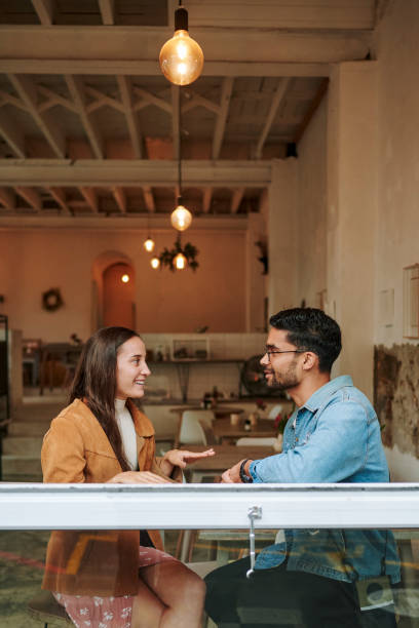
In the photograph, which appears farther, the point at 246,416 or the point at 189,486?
the point at 246,416

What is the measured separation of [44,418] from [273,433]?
4284 mm

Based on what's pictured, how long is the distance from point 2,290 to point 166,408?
23.2 ft

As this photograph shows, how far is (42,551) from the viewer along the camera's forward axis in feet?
3.20

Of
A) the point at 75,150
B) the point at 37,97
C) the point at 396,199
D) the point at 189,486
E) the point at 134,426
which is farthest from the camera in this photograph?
the point at 75,150

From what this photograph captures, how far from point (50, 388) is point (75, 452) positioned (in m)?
10.5

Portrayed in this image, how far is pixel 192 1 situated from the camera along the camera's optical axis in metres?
4.46

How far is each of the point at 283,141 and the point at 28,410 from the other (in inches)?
217

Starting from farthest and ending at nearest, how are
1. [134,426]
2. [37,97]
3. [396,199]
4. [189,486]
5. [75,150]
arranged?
[75,150] > [37,97] > [396,199] > [134,426] > [189,486]

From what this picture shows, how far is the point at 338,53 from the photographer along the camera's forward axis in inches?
183

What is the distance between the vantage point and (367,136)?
461 cm

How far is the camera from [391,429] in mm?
4082

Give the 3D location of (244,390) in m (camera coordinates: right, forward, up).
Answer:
(0.59, 9.59, -1.27)

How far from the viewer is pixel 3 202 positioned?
472 inches

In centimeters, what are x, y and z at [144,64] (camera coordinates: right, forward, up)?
(-54, 482, 208)

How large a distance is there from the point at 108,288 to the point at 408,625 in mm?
14614

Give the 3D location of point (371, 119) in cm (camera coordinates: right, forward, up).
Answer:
(129, 461, 155)

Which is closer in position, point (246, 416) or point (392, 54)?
point (392, 54)

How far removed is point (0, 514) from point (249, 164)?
307 inches

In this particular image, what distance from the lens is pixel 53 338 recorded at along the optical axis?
13781mm

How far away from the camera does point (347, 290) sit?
4613 millimetres

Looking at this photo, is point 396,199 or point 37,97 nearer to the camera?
point 396,199

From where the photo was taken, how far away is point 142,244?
13.7 meters
